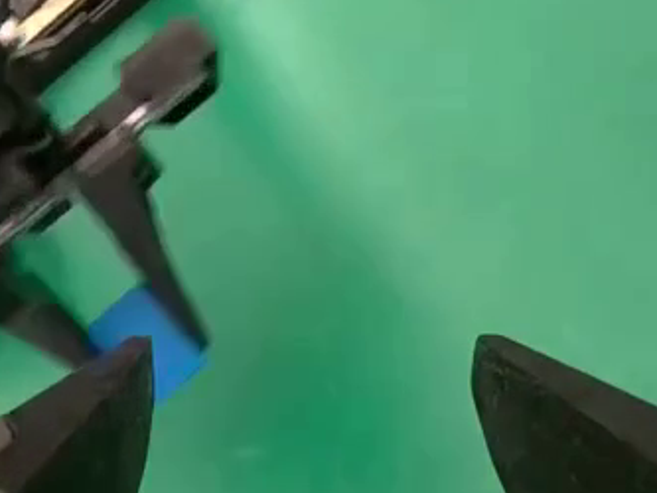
**Question:** The blue block near <135, 318>, relative to the gripper: left side or right side?
**Answer:** left

**Question:** Determine the axial distance between the fingertips and the blue block near <135, 318>. I need it in inches.
**Answer:** 4.8 in

